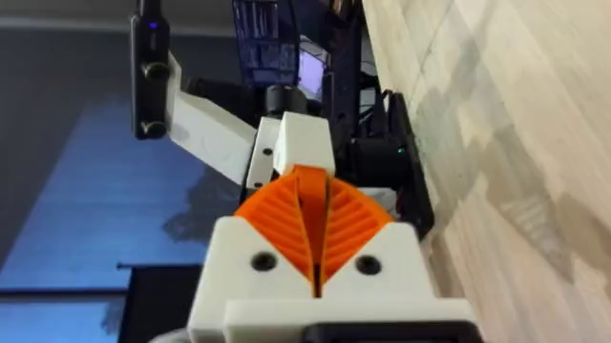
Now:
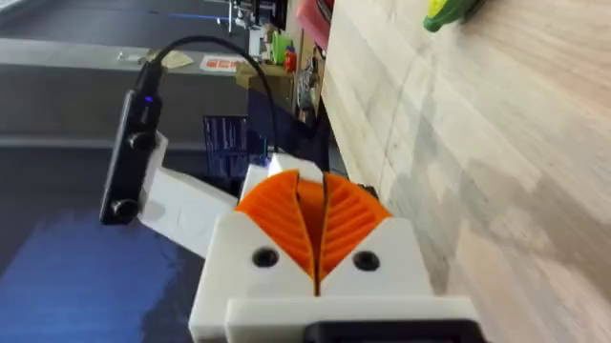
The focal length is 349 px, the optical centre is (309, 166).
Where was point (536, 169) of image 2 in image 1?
[572, 102]
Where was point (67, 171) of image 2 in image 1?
[104, 59]
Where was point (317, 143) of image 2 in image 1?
[350, 36]
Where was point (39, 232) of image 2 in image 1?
[90, 118]
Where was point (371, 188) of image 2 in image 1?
[400, 95]
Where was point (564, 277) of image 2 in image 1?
[574, 213]
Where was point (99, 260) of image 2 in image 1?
[146, 145]
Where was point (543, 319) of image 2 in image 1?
[544, 246]
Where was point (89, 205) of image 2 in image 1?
[130, 93]
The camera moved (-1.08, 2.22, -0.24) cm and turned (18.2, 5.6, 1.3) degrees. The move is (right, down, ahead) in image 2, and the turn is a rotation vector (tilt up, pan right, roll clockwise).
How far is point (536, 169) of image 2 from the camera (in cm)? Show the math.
Match in image 1: (572, 102)
Lens distortion: small
Corrected for the turn = (572, 102) rotated by (-18.2, -5.6, -1.3) degrees = (520, 209)
Disparity in y = 209 - 169 = 40 px
Pixels from centre = 209 - 166 = 43 px
Depth = (focal length · move down - pixels from centre · move ahead) / disparity = (349 · 2.22 - 43 · (-0.24)) / 40 = (774.78 - (-10.32)) / 40 = 785.1 / 40 = 19.6 cm
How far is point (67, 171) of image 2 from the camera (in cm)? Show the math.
Match in image 1: (104, 59)
Lens distortion: small
Corrected for the turn = (104, 59) rotated by (-18.2, -5.6, -1.3) degrees = (64, 175)
Disparity in y = 175 - 171 = 4 px, too small to triangulate
Depth ≈ 206.3 cm
